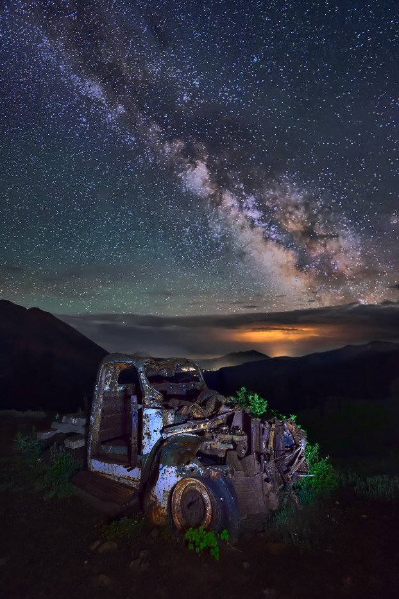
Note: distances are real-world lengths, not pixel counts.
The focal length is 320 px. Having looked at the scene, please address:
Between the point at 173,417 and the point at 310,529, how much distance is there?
255cm

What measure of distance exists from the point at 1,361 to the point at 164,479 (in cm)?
3297

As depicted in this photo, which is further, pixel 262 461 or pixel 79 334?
pixel 79 334

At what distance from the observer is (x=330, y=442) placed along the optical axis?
13304 millimetres

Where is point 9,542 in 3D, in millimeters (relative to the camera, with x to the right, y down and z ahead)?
(-2565, 3290, 4369)

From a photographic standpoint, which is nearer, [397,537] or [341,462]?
[397,537]

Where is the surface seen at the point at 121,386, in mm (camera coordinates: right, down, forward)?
(-1700, 1921, 7045)

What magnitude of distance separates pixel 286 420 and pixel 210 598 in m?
2.89

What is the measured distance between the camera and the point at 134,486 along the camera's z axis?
5203 mm

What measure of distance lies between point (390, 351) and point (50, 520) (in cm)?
3524

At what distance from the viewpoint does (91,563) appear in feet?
12.8

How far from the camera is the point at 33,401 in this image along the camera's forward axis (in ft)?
72.1

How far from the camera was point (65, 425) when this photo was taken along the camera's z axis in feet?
27.5

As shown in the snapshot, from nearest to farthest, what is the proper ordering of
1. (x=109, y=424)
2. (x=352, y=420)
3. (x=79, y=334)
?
(x=109, y=424) → (x=352, y=420) → (x=79, y=334)

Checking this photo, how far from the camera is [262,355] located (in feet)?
185

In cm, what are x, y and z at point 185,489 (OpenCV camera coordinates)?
(-18, 258, 433)

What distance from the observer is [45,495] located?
560 centimetres

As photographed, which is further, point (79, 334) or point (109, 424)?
point (79, 334)

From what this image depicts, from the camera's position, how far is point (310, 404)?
20334 mm

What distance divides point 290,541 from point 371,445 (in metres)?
10.4

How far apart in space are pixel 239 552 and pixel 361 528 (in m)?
2.03

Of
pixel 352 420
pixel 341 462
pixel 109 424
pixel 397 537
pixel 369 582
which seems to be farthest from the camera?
pixel 352 420

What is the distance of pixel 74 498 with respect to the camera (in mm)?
5583
